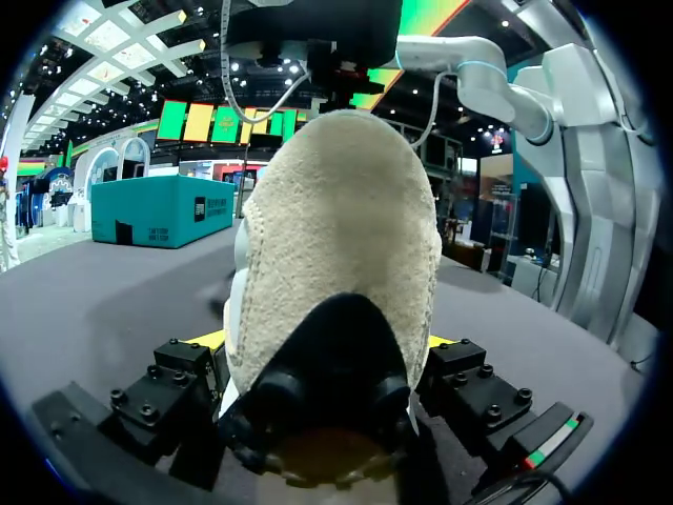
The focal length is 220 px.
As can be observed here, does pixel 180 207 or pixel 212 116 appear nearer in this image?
pixel 180 207

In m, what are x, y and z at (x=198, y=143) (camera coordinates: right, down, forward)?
(-3.113, -2.560, 4.130)

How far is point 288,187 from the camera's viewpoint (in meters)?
0.05

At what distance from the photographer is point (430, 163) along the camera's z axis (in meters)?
2.33

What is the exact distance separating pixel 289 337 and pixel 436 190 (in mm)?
2995

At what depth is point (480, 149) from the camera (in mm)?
3494

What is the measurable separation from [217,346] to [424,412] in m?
0.10

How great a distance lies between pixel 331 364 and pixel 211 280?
0.786 feet

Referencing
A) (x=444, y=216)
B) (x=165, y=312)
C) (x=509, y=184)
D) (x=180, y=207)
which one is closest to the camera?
(x=165, y=312)

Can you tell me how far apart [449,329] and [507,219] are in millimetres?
2316

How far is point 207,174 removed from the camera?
4318 millimetres

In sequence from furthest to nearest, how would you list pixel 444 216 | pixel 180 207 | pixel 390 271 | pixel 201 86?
pixel 201 86 → pixel 444 216 → pixel 180 207 → pixel 390 271

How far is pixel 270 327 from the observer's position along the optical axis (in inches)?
1.97

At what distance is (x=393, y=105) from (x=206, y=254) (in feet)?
17.33

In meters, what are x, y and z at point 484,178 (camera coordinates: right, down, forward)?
(3.041, -1.455, 3.450)

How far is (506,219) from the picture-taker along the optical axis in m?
1.72

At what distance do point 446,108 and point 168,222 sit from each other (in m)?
5.33

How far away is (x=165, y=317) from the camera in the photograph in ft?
0.48

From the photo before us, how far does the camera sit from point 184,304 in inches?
6.88

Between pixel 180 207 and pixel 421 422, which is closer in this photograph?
pixel 421 422

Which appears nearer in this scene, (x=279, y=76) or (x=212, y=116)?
(x=279, y=76)

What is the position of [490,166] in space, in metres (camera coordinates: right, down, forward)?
(3.137, -1.668, 3.285)

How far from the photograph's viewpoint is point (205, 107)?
393.7 centimetres
